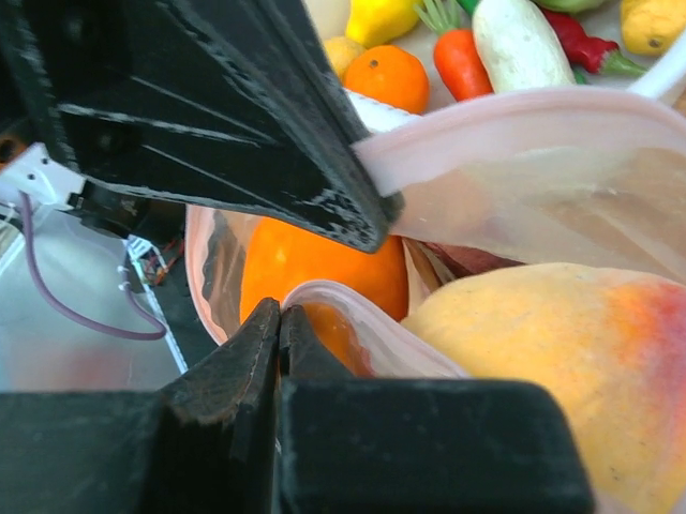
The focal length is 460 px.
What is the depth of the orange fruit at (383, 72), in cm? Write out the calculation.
True size ≈ 7.0 cm
Edge pixels: (353, 61), (429, 90)
Apparent size = √((429 - 353)² + (90 - 61)²) = 81 px
Distance = focal length × true size / apparent size = 460 × 7.0 / 81 = 39.8 cm
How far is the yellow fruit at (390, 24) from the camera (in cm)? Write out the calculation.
True size ≈ 6.6 cm
Edge pixels: (347, 24), (416, 24)
Apparent size = 416 - 347 = 69 px
Distance = focal length × true size / apparent size = 460 × 6.6 / 69 = 44.0 cm
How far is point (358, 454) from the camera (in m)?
0.031
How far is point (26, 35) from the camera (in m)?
0.083
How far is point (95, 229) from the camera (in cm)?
47.8
